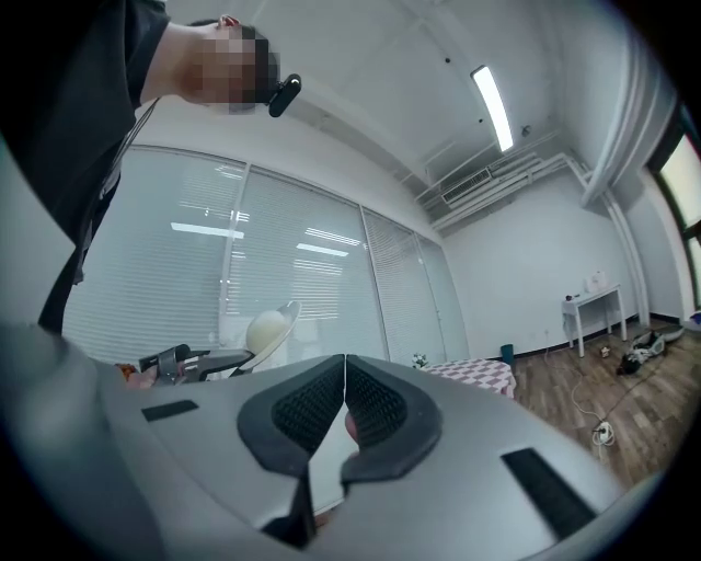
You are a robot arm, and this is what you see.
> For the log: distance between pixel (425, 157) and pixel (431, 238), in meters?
Approximately 1.389 m
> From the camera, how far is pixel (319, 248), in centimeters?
Approximately 120.0 cm
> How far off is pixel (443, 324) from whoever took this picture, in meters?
Approximately 2.016 m
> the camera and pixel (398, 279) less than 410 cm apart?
Yes
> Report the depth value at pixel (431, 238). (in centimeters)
Approximately 276.2 cm
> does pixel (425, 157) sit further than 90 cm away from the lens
Yes
